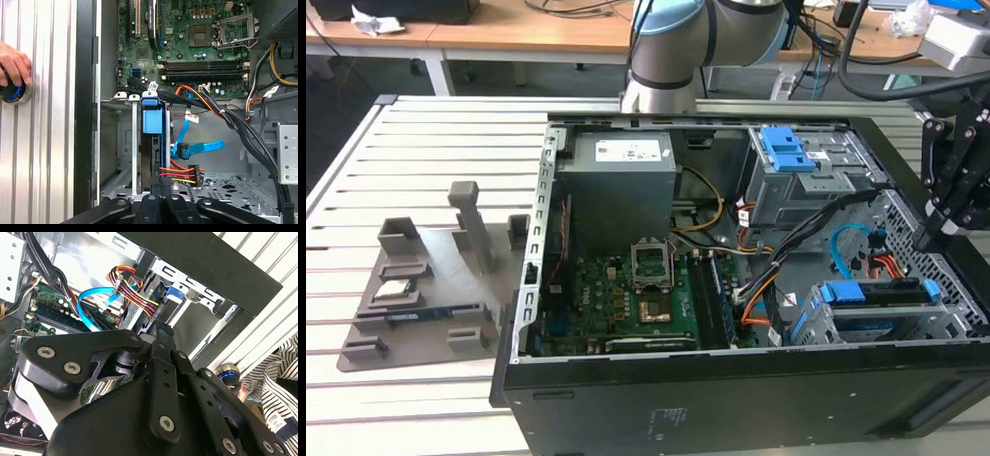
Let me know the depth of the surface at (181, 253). Roughly 5.8 inches.
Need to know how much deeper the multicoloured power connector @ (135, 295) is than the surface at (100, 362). 3.6 inches farther.
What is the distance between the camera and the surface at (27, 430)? Depth: 13.1 inches.
